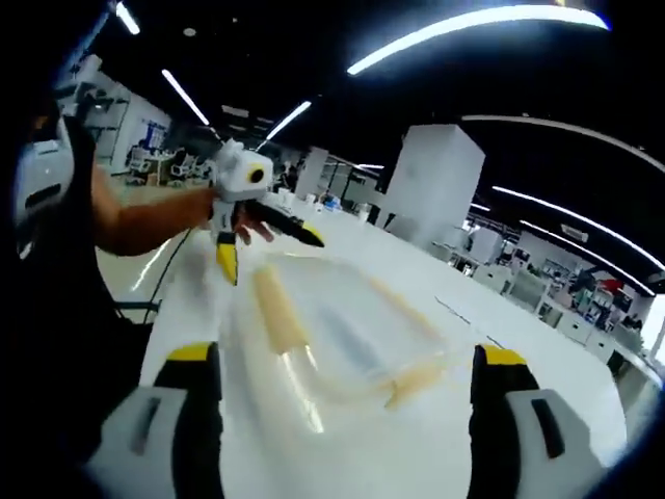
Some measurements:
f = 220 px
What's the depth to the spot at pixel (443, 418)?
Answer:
The spot at pixel (443, 418) sits about 16.3 cm away.
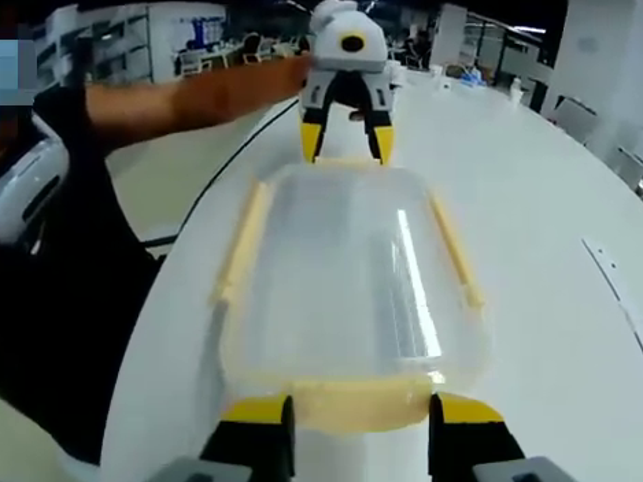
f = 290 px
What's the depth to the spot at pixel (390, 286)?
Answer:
The spot at pixel (390, 286) sits about 22.3 cm away.
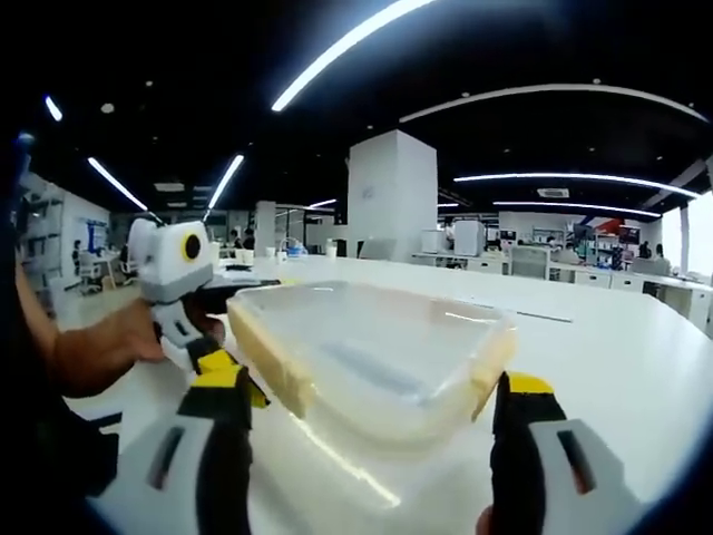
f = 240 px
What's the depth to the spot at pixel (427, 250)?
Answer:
The spot at pixel (427, 250) sits about 289.9 cm away.
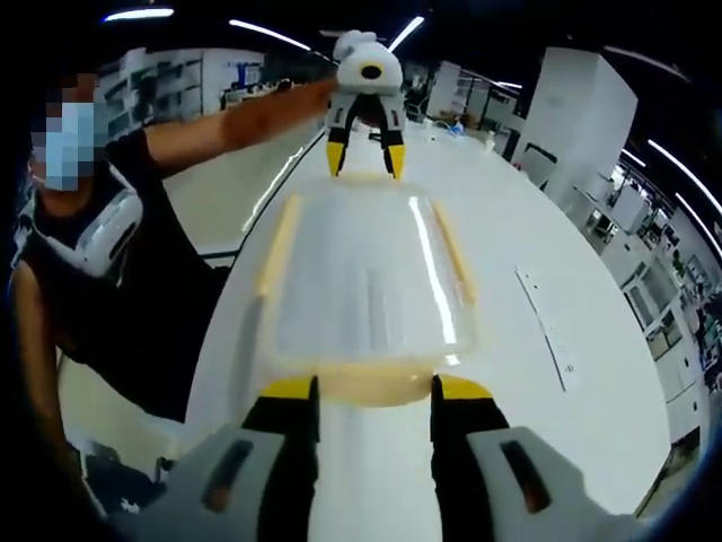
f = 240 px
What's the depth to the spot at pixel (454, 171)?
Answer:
The spot at pixel (454, 171) sits about 84.5 cm away.
